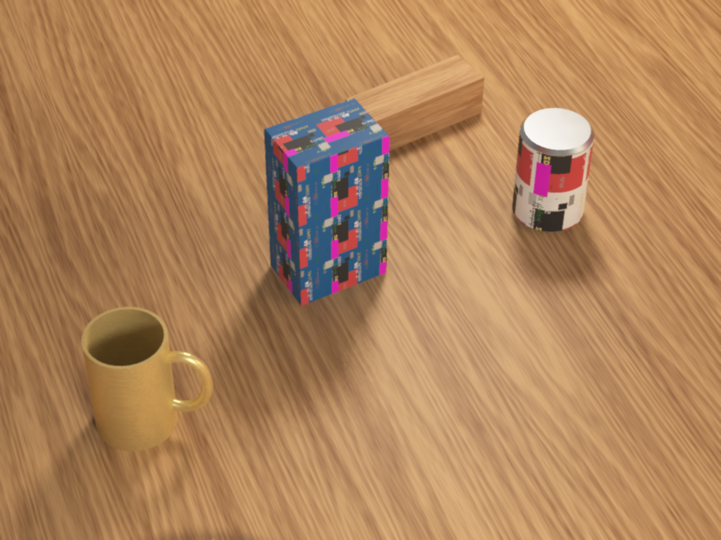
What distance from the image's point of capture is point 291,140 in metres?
1.382

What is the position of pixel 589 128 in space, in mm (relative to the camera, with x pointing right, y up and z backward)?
(227, 140, -1502)

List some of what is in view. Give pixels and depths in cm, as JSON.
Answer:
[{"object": "box", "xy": [327, 199], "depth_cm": 139.9}, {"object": "can", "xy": [552, 169], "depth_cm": 149.1}]

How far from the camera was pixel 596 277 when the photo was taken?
59.31 inches

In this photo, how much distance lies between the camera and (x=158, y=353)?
1.281m

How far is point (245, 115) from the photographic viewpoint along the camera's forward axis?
5.549 ft

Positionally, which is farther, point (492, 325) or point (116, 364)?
point (492, 325)

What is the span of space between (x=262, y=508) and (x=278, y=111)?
55.2 centimetres

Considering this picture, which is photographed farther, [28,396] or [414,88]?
[414,88]

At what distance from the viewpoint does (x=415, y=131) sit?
165.2 cm

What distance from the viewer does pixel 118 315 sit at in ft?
4.336

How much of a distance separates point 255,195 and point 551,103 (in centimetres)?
36.4

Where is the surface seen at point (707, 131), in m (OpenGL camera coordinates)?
(0.385, 0.153, -1.675)

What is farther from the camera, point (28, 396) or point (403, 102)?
point (403, 102)

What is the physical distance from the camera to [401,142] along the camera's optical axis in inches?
64.96

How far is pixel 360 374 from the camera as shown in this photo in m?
1.411

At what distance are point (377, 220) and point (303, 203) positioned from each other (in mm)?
97

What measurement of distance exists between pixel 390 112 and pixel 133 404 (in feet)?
1.585
